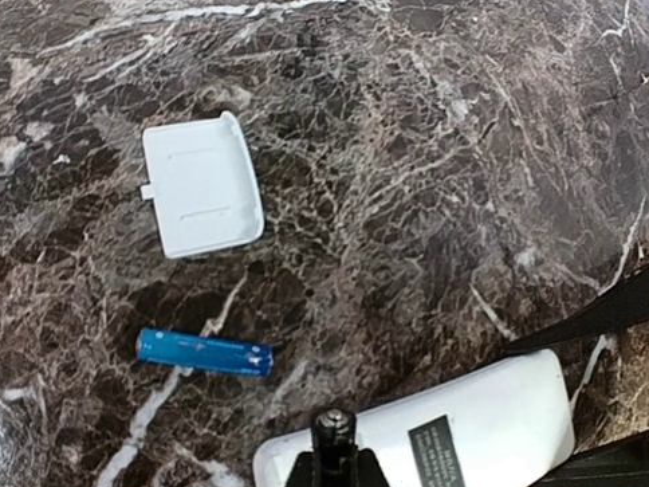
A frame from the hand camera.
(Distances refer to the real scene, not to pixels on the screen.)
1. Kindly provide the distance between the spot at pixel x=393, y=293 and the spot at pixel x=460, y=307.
about 32 mm
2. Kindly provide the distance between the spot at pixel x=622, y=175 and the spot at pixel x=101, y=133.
about 303 mm
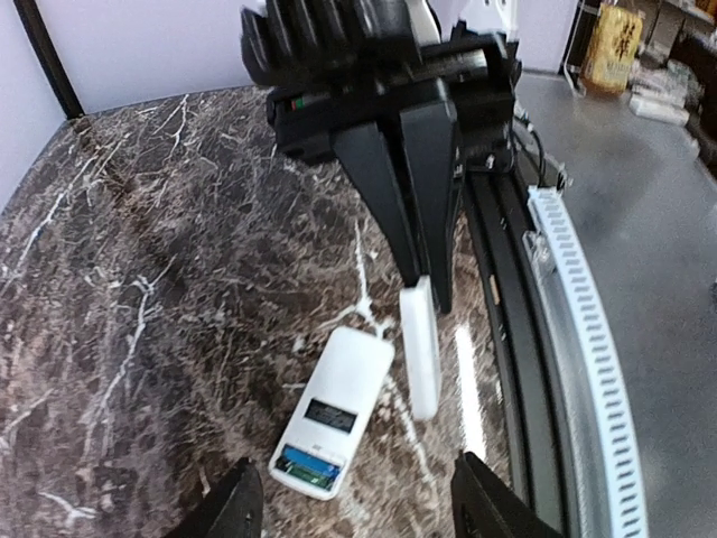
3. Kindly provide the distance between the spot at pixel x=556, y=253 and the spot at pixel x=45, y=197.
about 698 mm
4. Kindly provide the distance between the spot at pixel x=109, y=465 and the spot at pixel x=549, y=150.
about 620 mm
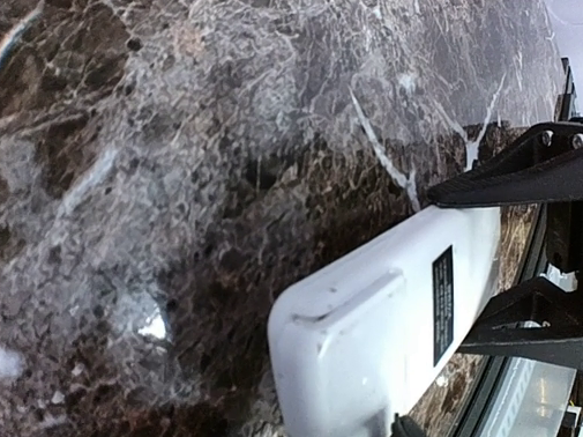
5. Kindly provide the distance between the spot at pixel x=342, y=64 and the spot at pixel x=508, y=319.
about 132 mm
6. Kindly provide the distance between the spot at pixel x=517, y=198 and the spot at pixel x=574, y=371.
about 674 mm
